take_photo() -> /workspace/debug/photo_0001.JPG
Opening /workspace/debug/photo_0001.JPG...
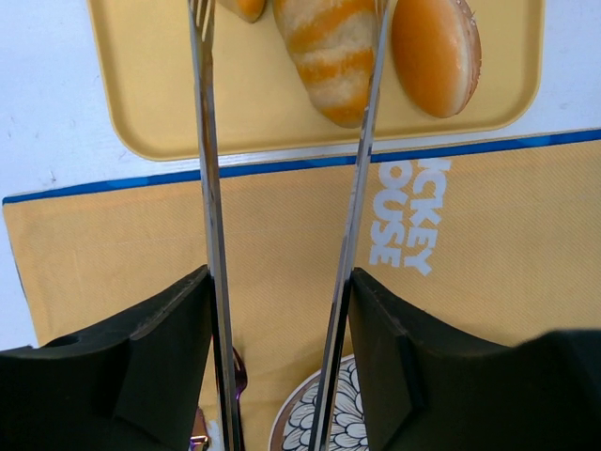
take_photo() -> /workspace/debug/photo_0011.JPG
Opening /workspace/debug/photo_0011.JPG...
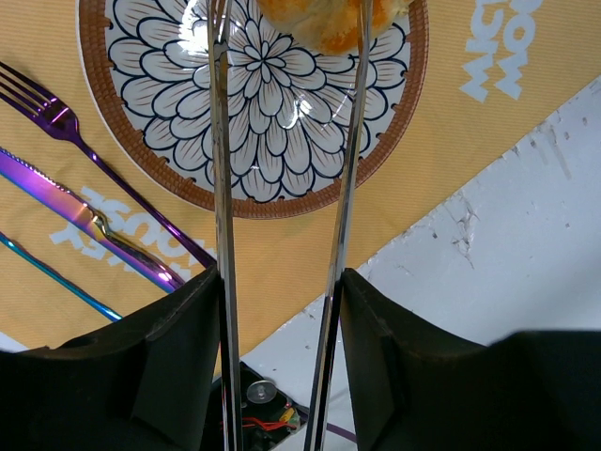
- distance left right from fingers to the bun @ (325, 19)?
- 21 mm right
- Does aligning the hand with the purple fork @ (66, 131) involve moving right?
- no
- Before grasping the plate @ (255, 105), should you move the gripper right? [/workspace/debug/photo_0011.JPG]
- no
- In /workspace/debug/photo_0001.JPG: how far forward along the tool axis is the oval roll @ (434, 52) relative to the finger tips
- 143 mm
